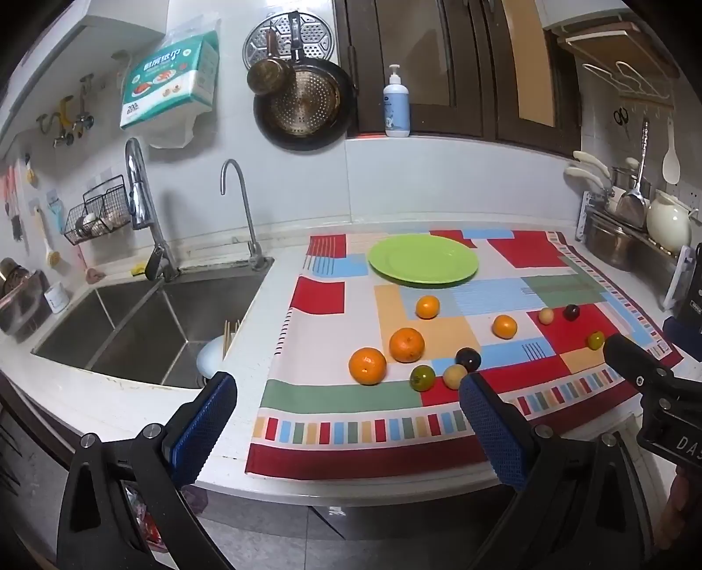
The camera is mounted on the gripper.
<question>What's the straight distance from point [328, 155] over to point [217, 393]?
1: 22 centimeters 2: 36 centimeters 3: 13 centimeters 4: 59 centimeters</question>
<answer>4</answer>
<question>What's the straight distance from point [446, 458] over to point [183, 423]?
1: 32 centimeters 2: 10 centimeters 3: 22 centimeters 4: 15 centimeters</question>
<answer>3</answer>
<question>What's the straight distance from point [328, 70] over to point [217, 407]?
1: 28 centimeters 2: 60 centimeters</question>
<answer>2</answer>
<question>Please tell me the depth of point [217, 393] as seen from the camera.
1: 5 centimeters 2: 2 centimeters 3: 3 centimeters 4: 9 centimeters</question>
<answer>4</answer>
<question>how much further back is point [328, 155] compared to point [524, 302]
1: 10 centimeters 2: 17 centimeters</question>
<answer>2</answer>
